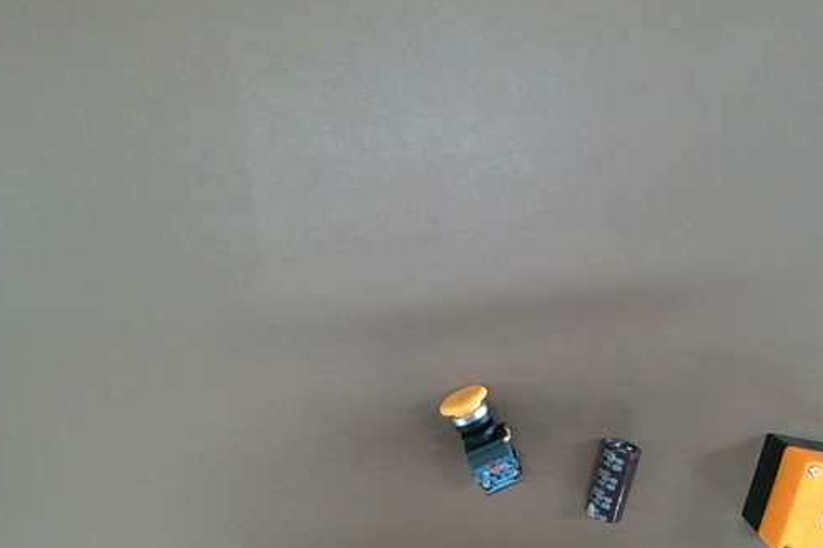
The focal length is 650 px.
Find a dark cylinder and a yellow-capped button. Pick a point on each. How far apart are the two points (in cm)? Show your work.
Dark cylinder: at (616, 460), depth: about 49.4 cm
Yellow-capped button: at (461, 402), depth: about 48.3 cm
Offset across the image: about 12.7 cm
Depth offset = 49.4 - 48.3 = 1.1 cm
Distance = sqrt(offset across the image^2 + depth offset^2) = sqrt(12.7^2 + 1.1^2) = 12.7 cm
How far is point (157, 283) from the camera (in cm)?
48.9
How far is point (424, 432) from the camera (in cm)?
51.6
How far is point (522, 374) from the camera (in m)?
0.504
